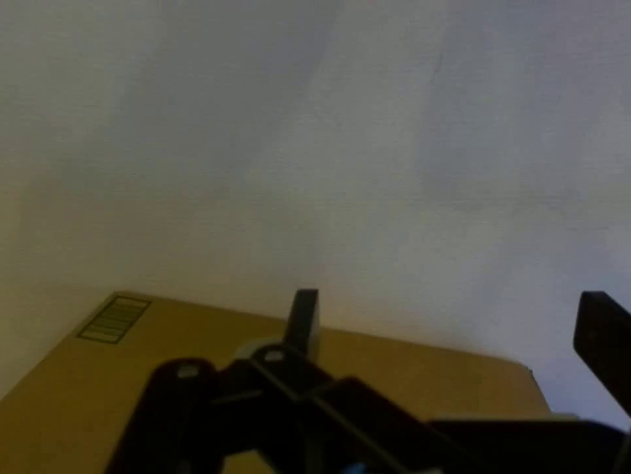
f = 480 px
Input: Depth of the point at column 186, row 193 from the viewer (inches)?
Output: I'd say 19.4 in.
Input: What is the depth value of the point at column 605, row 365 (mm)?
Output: Looks like 134 mm.
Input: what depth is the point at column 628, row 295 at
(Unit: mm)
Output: 459 mm, roughly.
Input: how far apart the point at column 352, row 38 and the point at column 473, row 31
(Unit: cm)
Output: approx 10.2 cm
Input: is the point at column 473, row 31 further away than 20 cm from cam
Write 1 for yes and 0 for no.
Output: 1
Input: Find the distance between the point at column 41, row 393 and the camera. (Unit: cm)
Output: Around 41.8 cm.
